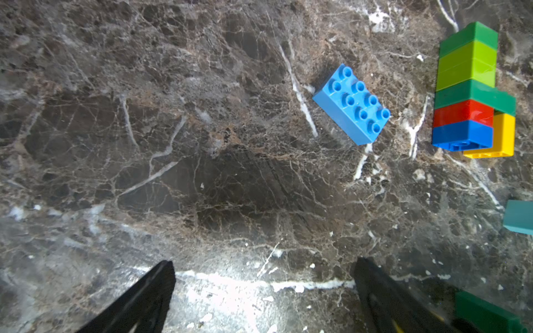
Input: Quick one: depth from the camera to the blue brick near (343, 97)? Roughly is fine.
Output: Somewhere near 16 cm.
